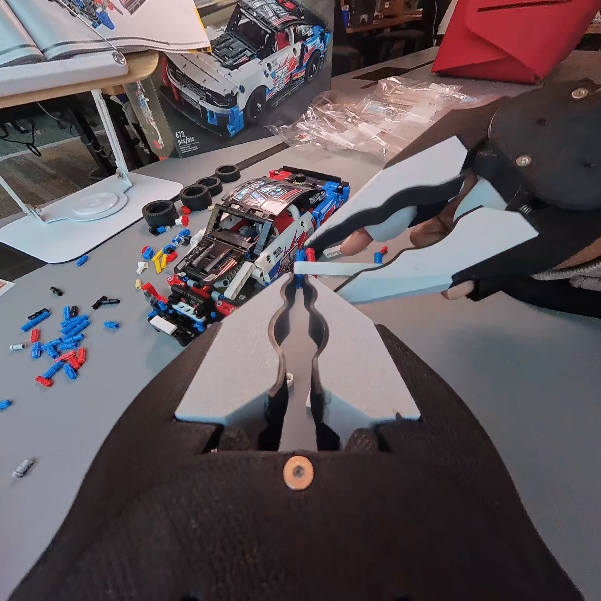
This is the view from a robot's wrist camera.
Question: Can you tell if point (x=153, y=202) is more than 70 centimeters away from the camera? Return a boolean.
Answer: False

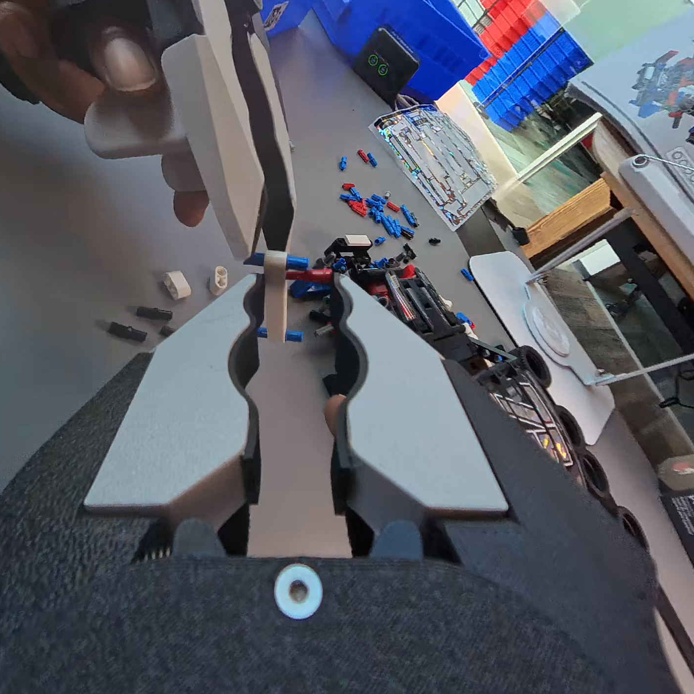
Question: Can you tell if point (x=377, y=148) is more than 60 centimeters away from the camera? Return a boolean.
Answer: False

